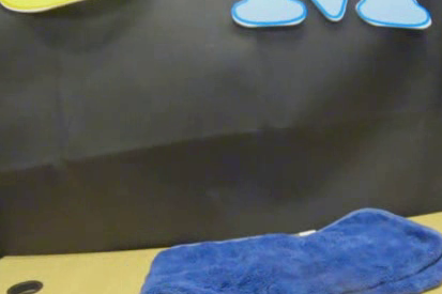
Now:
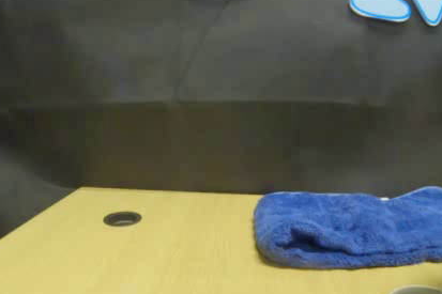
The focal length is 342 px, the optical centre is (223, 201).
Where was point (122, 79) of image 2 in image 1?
[12, 143]
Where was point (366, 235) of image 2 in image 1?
[258, 290]
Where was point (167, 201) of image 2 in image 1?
[72, 266]
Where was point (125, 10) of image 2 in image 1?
[6, 71]
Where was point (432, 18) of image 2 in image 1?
[335, 12]
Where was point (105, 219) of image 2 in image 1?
[9, 290]
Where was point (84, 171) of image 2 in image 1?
[3, 239]
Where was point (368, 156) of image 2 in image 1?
[286, 185]
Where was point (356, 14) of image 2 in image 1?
[242, 26]
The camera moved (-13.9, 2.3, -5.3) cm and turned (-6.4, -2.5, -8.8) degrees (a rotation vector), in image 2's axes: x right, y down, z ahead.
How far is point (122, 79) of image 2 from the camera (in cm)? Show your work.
In image 1: (12, 143)
Lens distortion: too large to triangulate
Depth by eye ≈ 55.9 cm
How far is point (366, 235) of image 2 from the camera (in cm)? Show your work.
In image 1: (258, 290)
Lens distortion: too large to triangulate
Depth by eye ≈ 39.9 cm
